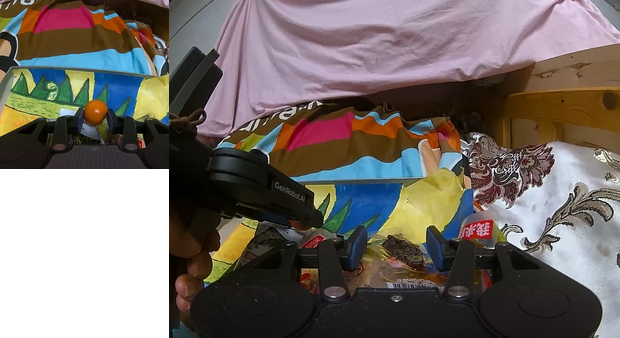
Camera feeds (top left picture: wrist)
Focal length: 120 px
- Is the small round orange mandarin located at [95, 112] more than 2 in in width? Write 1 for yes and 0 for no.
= 0
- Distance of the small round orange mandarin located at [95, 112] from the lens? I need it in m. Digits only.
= 0.132
